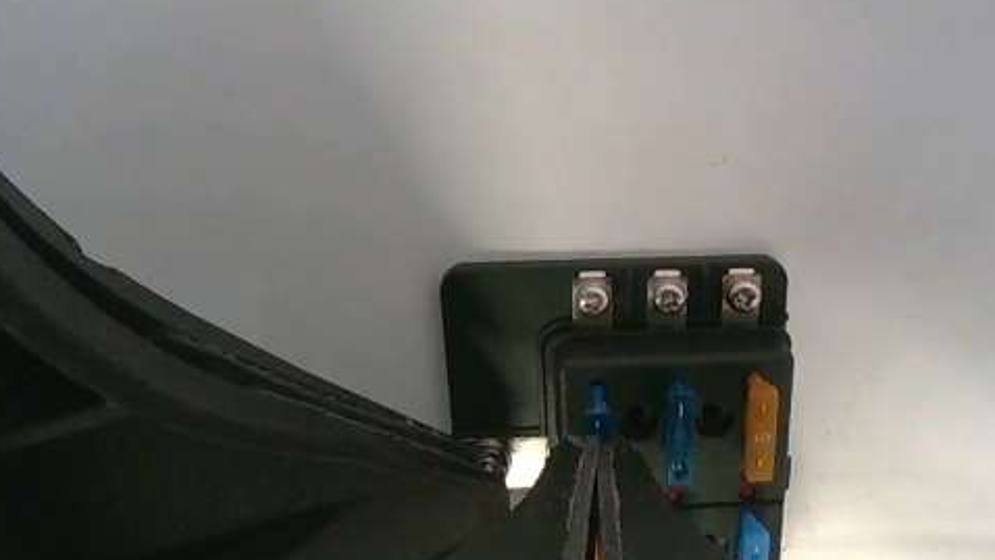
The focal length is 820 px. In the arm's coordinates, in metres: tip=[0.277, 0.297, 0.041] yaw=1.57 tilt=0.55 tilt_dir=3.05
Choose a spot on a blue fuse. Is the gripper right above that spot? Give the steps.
Blue fuse: pixel (681, 404)
Going straight down, the gripper lands at: (579, 423)
Offset right in the picture ≈ 0.020 m
Offset up in the picture ≈ 0.004 m
Picture right, in the arm's axes = (cos(yaw), sin(yaw)) = (cos(1.57), sin(1.57)) = (0.001, 1.000)
Picture up, in the arm's axes = (-sin(yaw), cos(yaw)) = (-1.000, 0.001)
Move = offset right × picture right + offset up × picture up = 0.020 × (0.001, 1.000) + 0.004 × (-1.000, 0.001) = (-0.004, 0.020) m
Target = tip + move = (0.277, 0.297) + (-0.004, 0.020) = (0.273, 0.317) m
Length of the move = √((-0.004)² + 0.020²) = 0.02040 m
Lined up (within 0.02 m)? 0.02040 ≥ 0.02, so no
